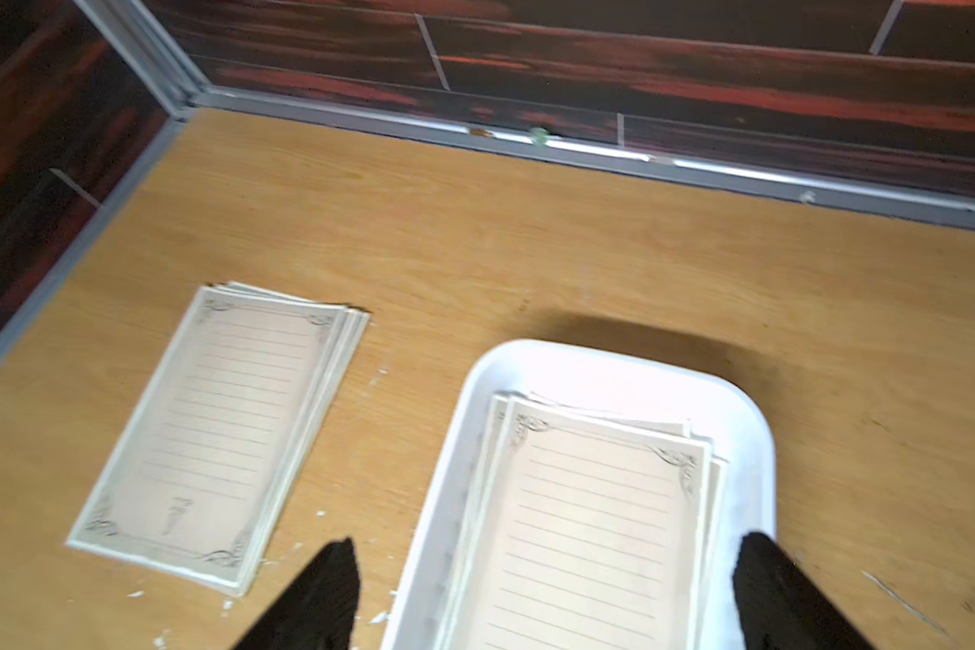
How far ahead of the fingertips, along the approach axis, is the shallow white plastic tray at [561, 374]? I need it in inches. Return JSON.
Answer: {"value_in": 12.8}
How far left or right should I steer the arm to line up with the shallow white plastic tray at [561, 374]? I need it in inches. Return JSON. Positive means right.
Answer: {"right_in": 0.9}
